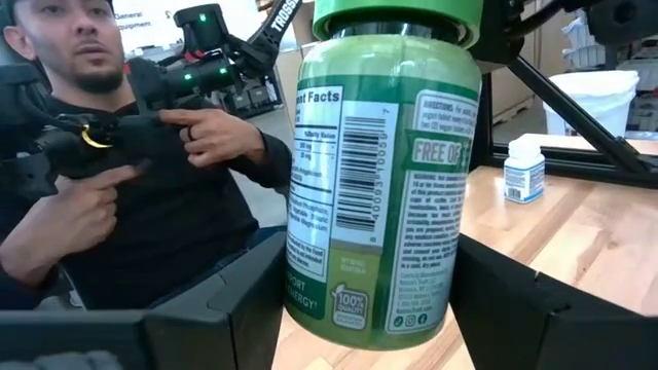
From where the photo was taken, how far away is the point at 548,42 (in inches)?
121.58

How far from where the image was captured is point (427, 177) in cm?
7.5

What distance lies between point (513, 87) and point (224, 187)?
3333mm

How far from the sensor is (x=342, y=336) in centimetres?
8.1

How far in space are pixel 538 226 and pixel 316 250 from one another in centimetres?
43.3

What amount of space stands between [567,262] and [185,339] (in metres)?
0.418

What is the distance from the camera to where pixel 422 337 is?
0.274 feet

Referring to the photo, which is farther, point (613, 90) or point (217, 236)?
point (613, 90)

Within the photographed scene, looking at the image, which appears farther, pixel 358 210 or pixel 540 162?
pixel 540 162

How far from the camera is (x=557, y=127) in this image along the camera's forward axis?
2.079 metres

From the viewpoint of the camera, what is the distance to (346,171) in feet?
0.250

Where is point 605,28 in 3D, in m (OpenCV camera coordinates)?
(0.112, -0.065, 0.135)

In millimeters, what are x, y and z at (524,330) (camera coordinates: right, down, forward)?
(38, 28, 64)

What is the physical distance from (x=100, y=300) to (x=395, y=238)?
0.816 m

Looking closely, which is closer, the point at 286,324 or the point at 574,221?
the point at 286,324

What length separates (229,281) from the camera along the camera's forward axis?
0.232 ft

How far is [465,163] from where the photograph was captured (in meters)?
0.082
